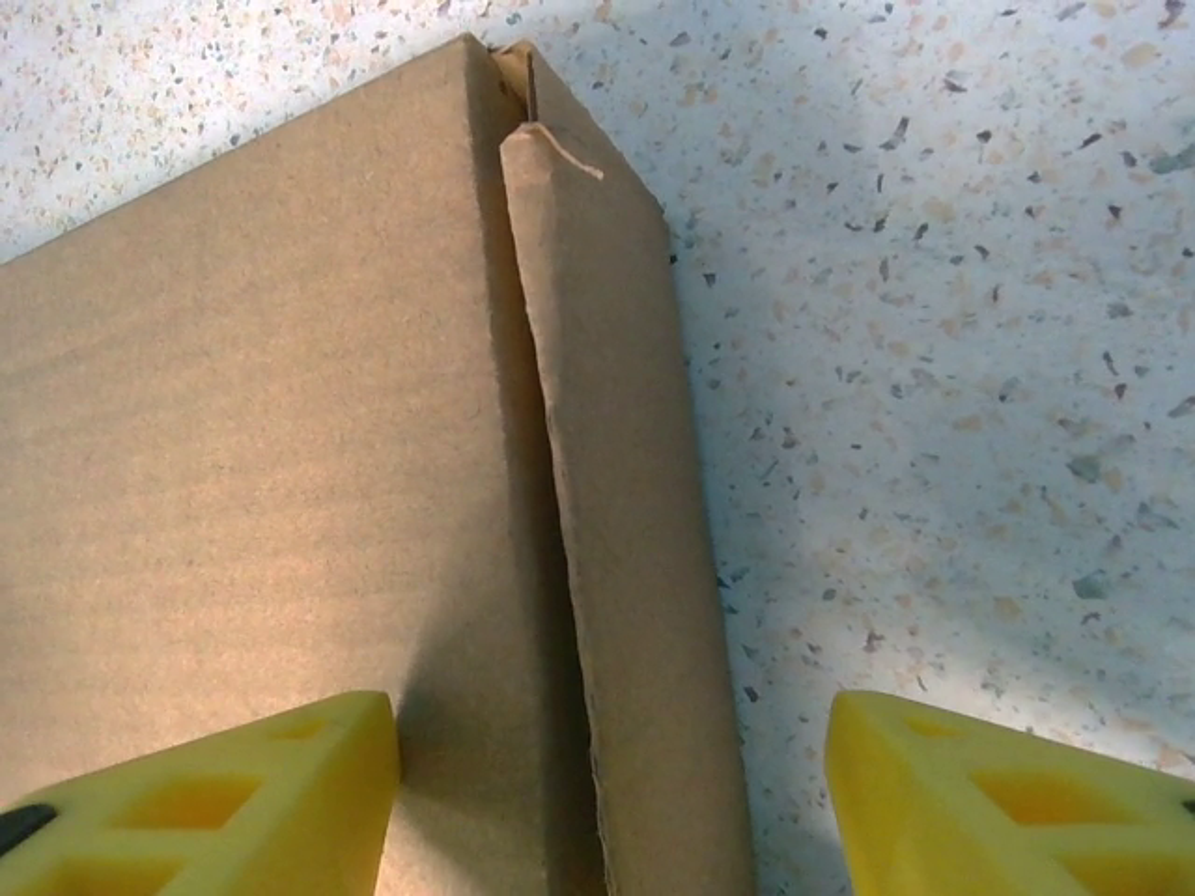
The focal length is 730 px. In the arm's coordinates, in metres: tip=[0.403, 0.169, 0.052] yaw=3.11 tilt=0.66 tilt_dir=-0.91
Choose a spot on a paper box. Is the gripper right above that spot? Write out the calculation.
Paper box: pixel (262, 430)
Going straight down, the gripper lands at: (611, 727)
Offset right in the picture ≈ -0.054 m
Offset up in the picture ≈ 0.039 m
Picture right, in the arm's axes = (cos(yaw), sin(yaw)) = (cos(3.11), sin(3.11)) = (-1.000, 0.032)
Picture up, in the arm's axes = (-sin(yaw), cos(yaw)) = (-0.032, -1.000)
Move = offset right × picture right + offset up × picture up = -0.054 × (-1.000, 0.032) + 0.039 × (-0.032, -1.000) = (0.053, -0.041) m
Goal = tip + move = (0.403, 0.169) + (0.053, -0.041) = (0.456, 0.128) m
Length of the move = √(0.053² + (-0.041)²) = 0.067 m
Lined up (within 0.02 m)? 0.067 ≥ 0.02, so no
